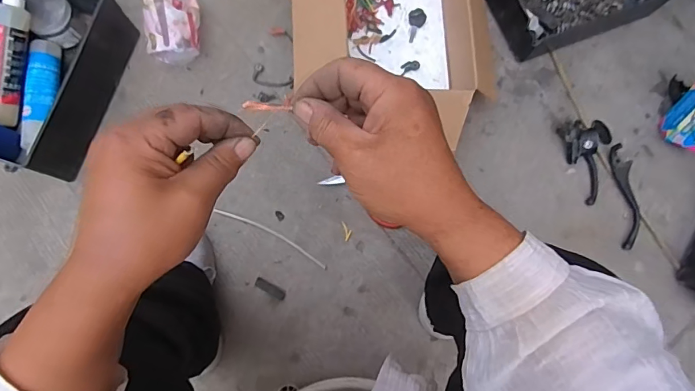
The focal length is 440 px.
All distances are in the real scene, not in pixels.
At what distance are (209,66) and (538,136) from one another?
65.2cm

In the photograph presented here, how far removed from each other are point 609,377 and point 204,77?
2.651 feet

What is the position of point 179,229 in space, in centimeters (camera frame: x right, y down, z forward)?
(-9.3, 1.9, 24.4)

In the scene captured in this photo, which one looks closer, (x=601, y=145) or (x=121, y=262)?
(x=121, y=262)

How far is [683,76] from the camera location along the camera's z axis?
0.903 m

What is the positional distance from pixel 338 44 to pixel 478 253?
0.557m

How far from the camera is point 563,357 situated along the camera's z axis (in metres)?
0.243

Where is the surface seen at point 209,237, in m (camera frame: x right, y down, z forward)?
(-0.247, 0.075, 0.791)

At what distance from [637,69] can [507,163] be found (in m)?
0.323

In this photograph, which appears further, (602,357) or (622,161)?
(622,161)

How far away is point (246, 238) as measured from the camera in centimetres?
79.4

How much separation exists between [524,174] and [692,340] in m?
0.424

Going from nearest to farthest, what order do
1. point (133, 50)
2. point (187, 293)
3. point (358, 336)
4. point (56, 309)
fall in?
point (56, 309)
point (187, 293)
point (358, 336)
point (133, 50)

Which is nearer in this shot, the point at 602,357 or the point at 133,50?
the point at 602,357

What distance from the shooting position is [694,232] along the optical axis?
824 millimetres

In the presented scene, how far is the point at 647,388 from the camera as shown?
0.237 meters

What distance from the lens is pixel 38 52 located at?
2.627 ft

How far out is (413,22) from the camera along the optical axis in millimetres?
870

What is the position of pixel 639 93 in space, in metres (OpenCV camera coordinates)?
(0.578, -0.201, 0.871)

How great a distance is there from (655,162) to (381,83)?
824mm

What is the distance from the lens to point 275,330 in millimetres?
767

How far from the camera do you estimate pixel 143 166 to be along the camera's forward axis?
9.19 inches

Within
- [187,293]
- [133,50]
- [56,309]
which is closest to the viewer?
[56,309]
